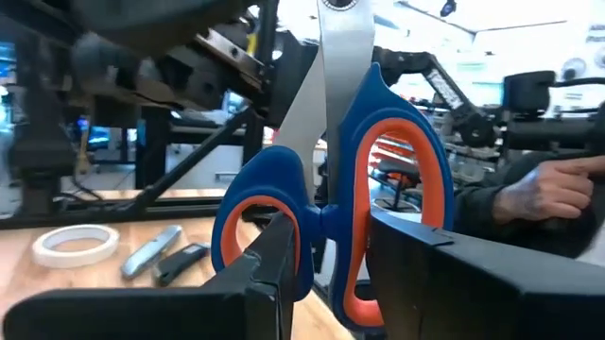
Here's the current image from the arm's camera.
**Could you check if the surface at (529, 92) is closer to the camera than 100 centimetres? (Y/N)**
Y

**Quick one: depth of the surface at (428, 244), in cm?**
6 centimetres

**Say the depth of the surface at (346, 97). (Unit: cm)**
11 centimetres

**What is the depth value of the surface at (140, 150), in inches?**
42 inches

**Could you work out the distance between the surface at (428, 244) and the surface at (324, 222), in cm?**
4 centimetres

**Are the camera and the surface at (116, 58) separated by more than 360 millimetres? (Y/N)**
N

